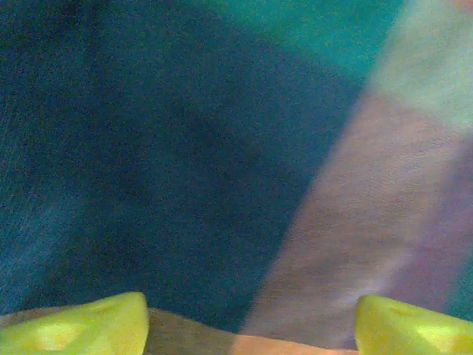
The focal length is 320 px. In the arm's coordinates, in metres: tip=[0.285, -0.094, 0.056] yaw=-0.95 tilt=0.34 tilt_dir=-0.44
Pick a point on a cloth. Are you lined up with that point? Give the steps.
Cloth: pixel (256, 164)
Spot straight below the gripper: (224, 254)
Offset right in the picture ≈ 0.013 m
Offset up in the picture ≈ 0.036 m
Picture right, in the arm's axes = (cos(yaw), sin(yaw)) = (cos(-0.95), sin(-0.95)) = (0.582, -0.813)
Picture up, in the arm's axes = (-sin(yaw), cos(yaw)) = (0.813, 0.582)
Move = offset right × picture right + offset up × picture up = 0.013 × (0.582, -0.813) + 0.036 × (0.813, 0.582) = (0.037, 0.010) m
Goal = tip + move = (0.285, -0.094) + (0.037, 0.010) = (0.322, -0.084) m
Length of the move = √(0.037² + 0.010²) = 0.038 m
Lined up (within 0.02 m)? 0.038 ≥ 0.02, so no
